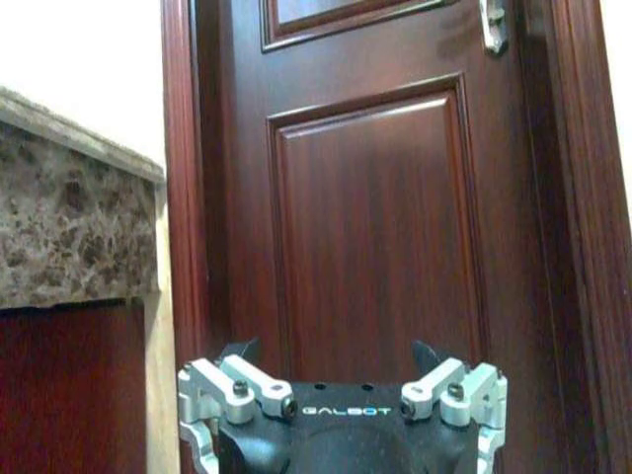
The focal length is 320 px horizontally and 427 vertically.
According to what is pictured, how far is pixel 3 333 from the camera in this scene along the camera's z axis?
0.423 m

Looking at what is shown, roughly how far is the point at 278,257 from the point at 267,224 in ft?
0.212

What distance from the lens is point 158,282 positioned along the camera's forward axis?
67.2 cm

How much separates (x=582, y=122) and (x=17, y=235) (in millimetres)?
861

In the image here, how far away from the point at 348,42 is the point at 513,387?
66.3 cm

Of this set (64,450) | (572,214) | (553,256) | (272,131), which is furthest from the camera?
(272,131)

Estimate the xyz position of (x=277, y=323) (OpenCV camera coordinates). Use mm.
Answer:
(-98, 143, 742)

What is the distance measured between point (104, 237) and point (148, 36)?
0.435 metres

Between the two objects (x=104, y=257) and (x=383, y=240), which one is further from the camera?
(x=383, y=240)

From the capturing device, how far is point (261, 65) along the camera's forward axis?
0.782m

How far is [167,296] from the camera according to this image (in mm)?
674

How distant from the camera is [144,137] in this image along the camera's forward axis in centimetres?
72.6

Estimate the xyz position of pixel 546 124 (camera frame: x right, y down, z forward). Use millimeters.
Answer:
(428, -164, 605)

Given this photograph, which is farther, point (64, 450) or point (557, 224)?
point (557, 224)

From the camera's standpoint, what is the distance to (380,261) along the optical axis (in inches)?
27.91

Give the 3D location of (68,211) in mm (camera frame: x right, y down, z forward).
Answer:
(-384, -33, 486)

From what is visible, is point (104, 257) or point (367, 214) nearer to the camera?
point (104, 257)

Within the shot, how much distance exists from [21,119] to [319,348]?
1.890 feet

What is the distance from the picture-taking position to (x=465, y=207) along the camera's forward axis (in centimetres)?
68.1

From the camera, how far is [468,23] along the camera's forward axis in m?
0.697

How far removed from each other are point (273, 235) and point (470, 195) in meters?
0.440

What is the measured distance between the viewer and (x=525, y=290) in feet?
2.132

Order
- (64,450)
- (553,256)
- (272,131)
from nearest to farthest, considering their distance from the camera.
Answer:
1. (64,450)
2. (553,256)
3. (272,131)
